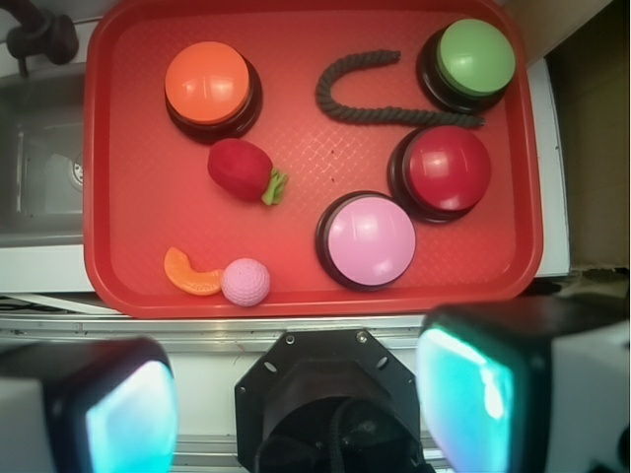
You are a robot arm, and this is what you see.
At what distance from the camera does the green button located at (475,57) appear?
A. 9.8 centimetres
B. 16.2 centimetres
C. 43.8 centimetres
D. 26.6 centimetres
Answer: D. 26.6 centimetres
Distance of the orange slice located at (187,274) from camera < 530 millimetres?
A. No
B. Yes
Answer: B. Yes
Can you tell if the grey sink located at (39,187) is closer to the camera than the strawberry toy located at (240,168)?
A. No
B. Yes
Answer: A. No
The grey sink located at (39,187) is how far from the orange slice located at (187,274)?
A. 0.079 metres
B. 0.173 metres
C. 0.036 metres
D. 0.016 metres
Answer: B. 0.173 metres
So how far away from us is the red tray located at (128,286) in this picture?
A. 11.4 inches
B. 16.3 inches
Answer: A. 11.4 inches
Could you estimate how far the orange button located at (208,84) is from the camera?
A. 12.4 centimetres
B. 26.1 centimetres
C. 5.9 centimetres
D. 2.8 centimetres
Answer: B. 26.1 centimetres
